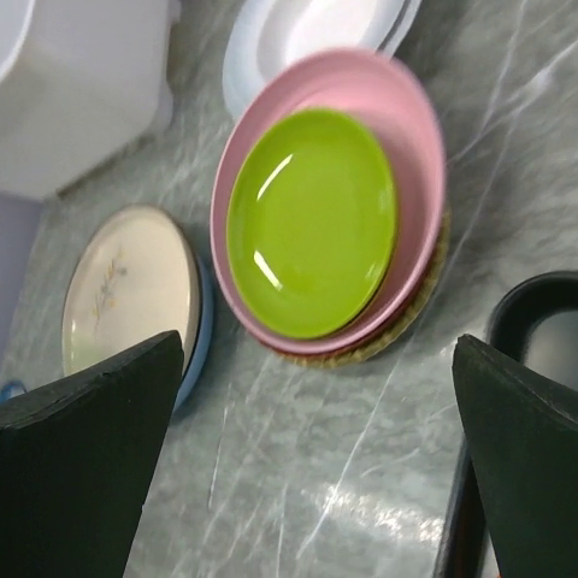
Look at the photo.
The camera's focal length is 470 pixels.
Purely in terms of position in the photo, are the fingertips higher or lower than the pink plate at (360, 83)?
Lower.
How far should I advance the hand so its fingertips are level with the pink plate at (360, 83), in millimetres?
About 214 mm.
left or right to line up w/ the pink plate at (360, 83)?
Right.
